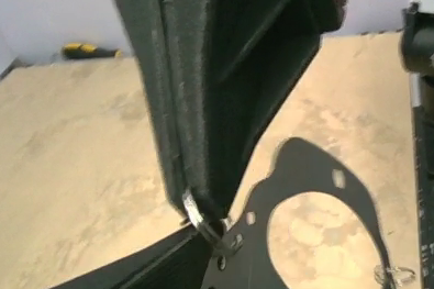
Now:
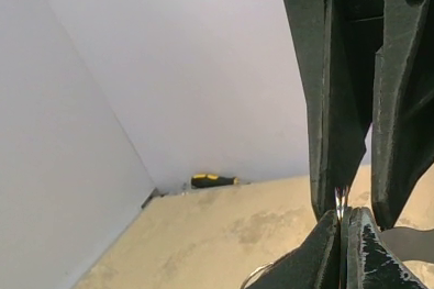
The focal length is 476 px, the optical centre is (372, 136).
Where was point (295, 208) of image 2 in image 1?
hidden
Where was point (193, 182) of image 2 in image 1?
[65, 53]
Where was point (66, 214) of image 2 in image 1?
out of view
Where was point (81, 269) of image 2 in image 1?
out of view
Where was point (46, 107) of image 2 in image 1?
out of view
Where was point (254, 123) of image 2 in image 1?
out of view
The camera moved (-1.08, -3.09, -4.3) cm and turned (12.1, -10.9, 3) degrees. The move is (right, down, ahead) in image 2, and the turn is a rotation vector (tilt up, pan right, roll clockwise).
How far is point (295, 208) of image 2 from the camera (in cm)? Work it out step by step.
Same point in image 1: hidden, so can't triangulate
Estimated depth ~ 81.4 cm
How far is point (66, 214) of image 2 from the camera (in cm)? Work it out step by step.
Same point in image 1: out of view, so can't triangulate
Estimated depth ~ 82.9 cm
